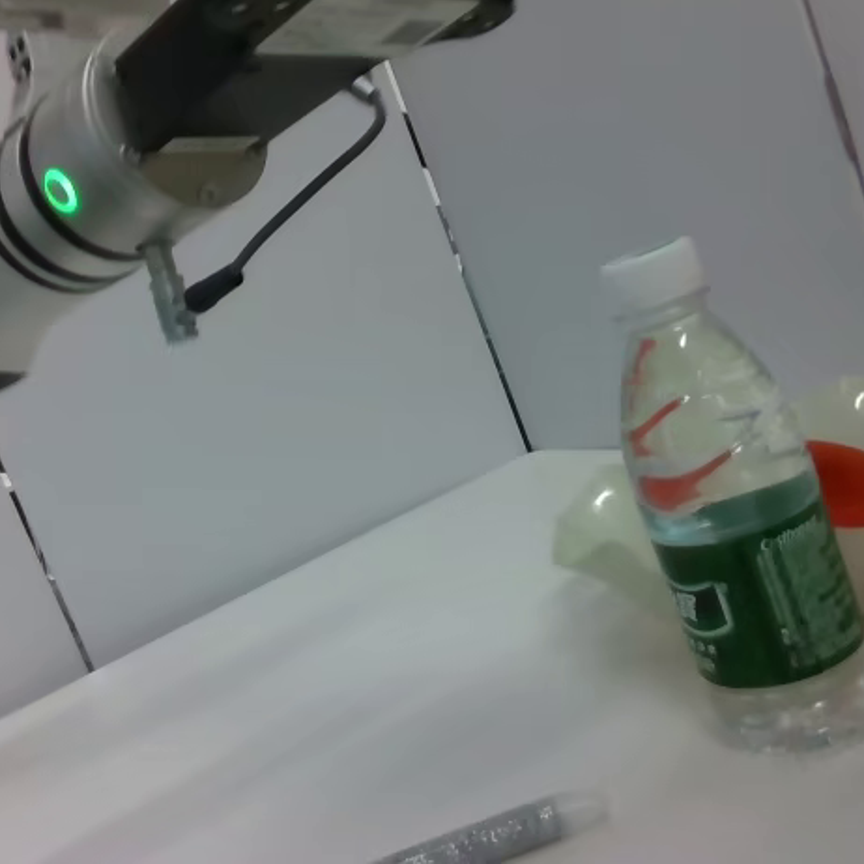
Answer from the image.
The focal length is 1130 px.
Along whichever side is longest, how long is the bottle at x=720, y=466? Answer in centimeters. Leave out the unit.
Answer:
17.6
Estimate the bottle at x=720, y=466's real width, not how big it looks in the image. Answer in centimeters. Leave out the unit.
Answer:
5.8
Estimate the camera's range to the bottle at x=720, y=466. Answer in centimeters. Leave out the unit.
Answer:
36.9
